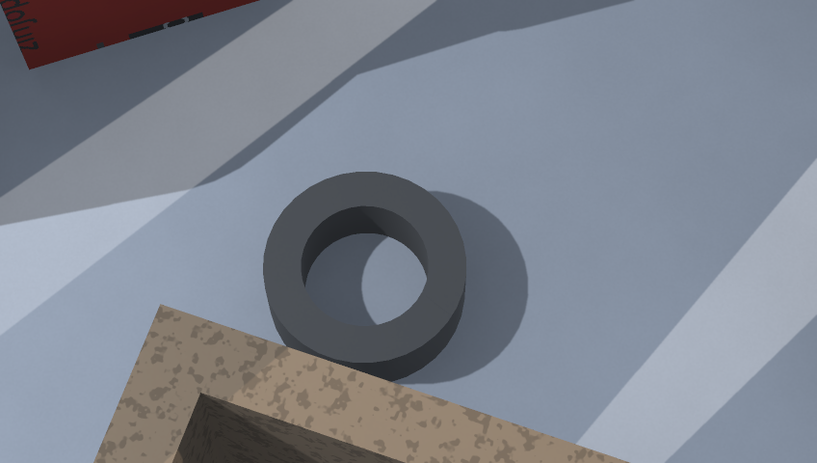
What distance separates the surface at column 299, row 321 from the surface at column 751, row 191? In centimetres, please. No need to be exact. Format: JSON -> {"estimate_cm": 13}
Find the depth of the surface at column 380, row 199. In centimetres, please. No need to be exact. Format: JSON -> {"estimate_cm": 48}
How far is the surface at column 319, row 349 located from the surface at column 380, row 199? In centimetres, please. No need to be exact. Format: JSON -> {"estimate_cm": 4}
